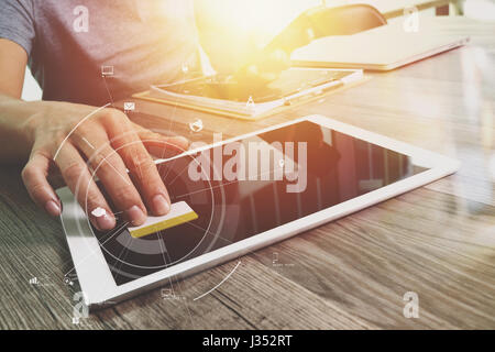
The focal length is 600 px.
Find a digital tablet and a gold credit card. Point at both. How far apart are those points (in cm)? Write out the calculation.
Digital tablet: at (245, 201), depth: about 42.4 cm
Gold credit card: at (165, 220), depth: about 40.9 cm
Gap in the image plane: about 5.6 cm
Depth gap = 42.4 - 40.9 = 1.5 cm
Total distance = sqrt(gap in the image plane^2 + depth gap^2) = sqrt(5.6^2 + 1.5^2) = 5.8 cm
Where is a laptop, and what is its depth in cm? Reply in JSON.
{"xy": [378, 46], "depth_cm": 84.8}
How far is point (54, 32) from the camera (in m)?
0.899
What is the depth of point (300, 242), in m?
0.387
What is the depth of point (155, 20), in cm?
101.2
